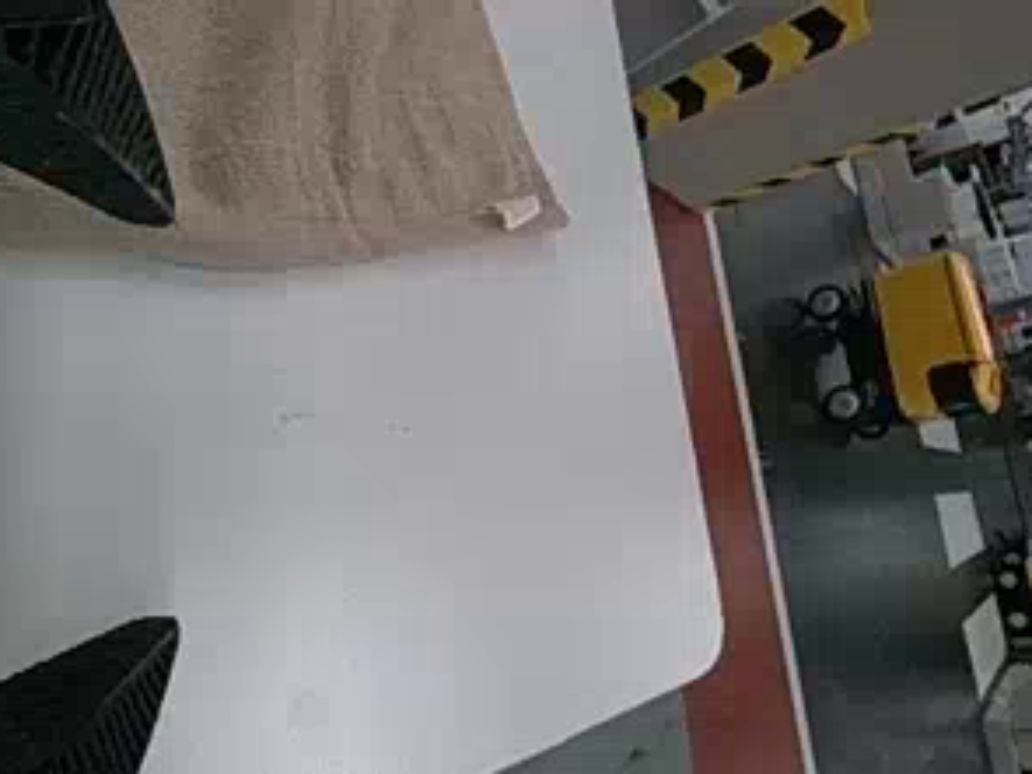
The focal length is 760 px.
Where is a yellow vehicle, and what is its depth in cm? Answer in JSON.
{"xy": [928, 302], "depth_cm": 354.1}
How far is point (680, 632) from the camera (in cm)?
43.7
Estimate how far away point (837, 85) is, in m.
2.211
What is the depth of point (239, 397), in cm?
24.5
